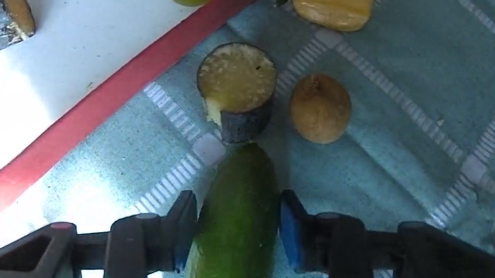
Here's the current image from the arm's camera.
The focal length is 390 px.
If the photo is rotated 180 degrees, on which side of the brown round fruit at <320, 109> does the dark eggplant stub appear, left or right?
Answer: right
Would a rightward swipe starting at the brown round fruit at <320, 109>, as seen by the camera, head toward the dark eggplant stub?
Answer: no
